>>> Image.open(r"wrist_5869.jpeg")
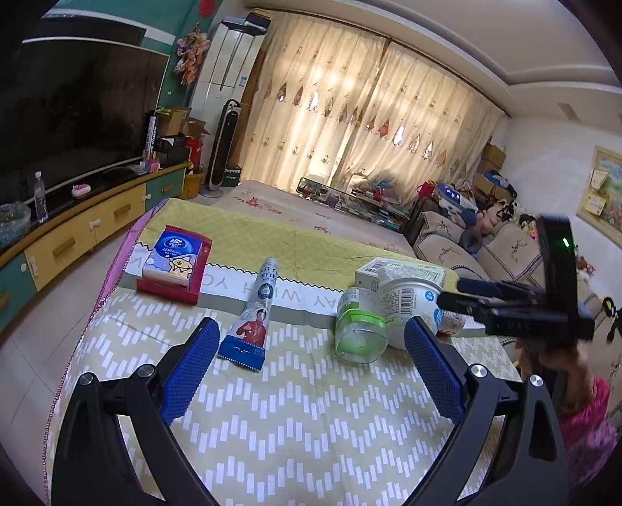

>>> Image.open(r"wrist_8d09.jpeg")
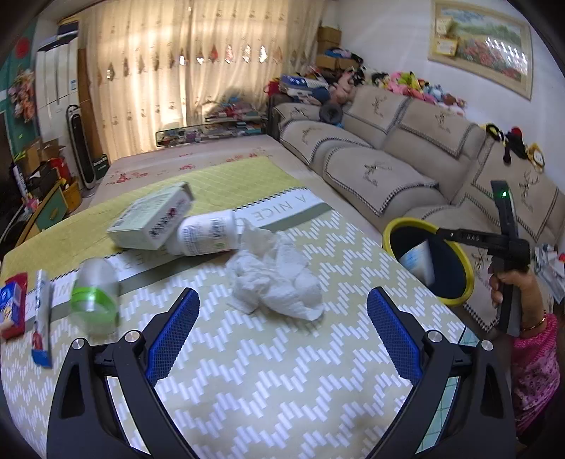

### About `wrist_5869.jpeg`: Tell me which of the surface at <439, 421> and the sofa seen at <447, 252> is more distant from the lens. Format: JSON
{"result": "sofa seen at <447, 252>"}

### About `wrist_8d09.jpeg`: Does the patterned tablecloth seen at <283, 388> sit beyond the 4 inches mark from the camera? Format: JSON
{"result": true}

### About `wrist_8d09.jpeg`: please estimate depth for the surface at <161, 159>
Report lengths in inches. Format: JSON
{"result_in": 68.3}

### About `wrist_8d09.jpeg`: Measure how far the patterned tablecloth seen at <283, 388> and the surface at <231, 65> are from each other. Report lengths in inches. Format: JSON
{"result_in": 111.8}

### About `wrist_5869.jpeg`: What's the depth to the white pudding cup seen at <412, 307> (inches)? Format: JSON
{"result_in": 9.0}

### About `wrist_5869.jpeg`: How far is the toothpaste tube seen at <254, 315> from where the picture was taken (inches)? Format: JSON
{"result_in": 8.2}

